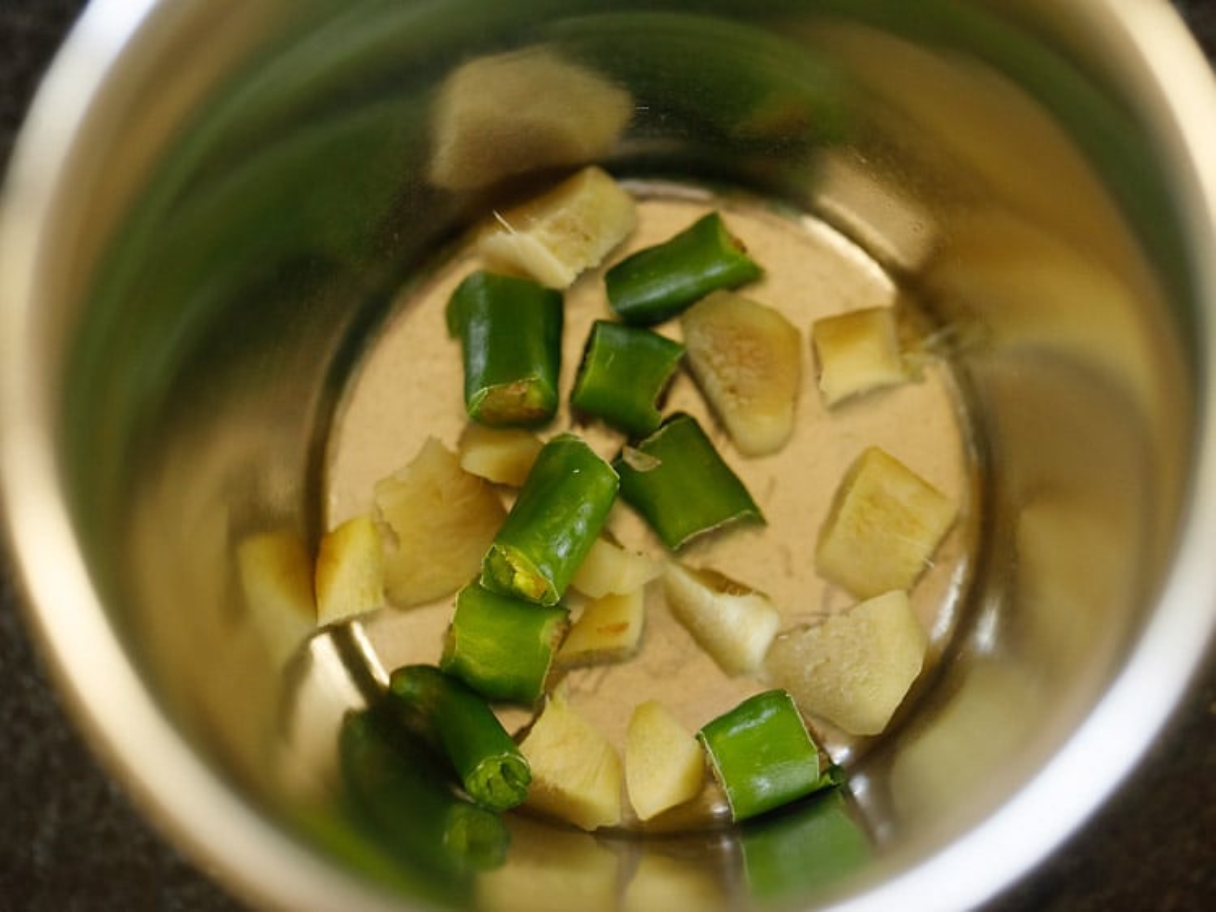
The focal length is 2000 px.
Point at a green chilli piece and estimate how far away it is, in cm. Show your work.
Location: (552, 523)
Opposite edges: (513, 594), (590, 448)
Size in pixels = sqrt((590 - 513)^2 + (594 - 448)^2) = 165 px
Actual size: about 1.6 cm
Depth = focal length * actual size / size in pixels = 2000 * 1.6 / 165 = 19.4 cm
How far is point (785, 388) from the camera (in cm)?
21.0
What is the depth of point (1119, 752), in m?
0.161
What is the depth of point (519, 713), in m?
0.205
